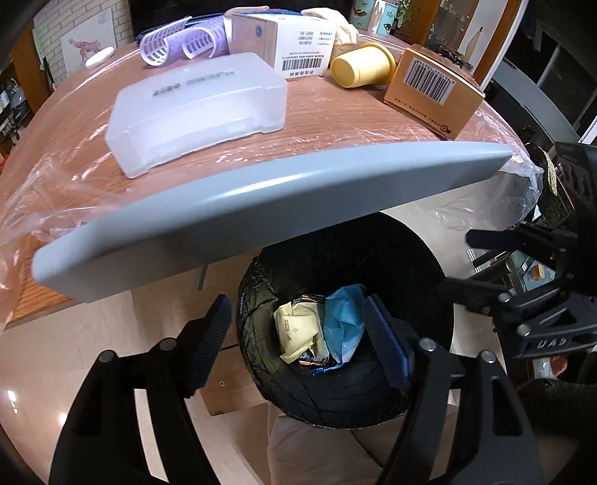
* **depth to the spot at (313,146):** 9.9 centimeters.
* **camera range to the spot at (255,429):** 57.0 centimeters.
* **farther from viewpoint the spot at (307,128) vs the spot at (187,296):** The spot at (187,296).
* **depth of the spot at (272,251):** 21.9 centimeters.
* **the spot at (335,78) range from camera:** 13.0 centimeters.
* **the spot at (365,392) z distance from camera:** 23.0 centimeters.
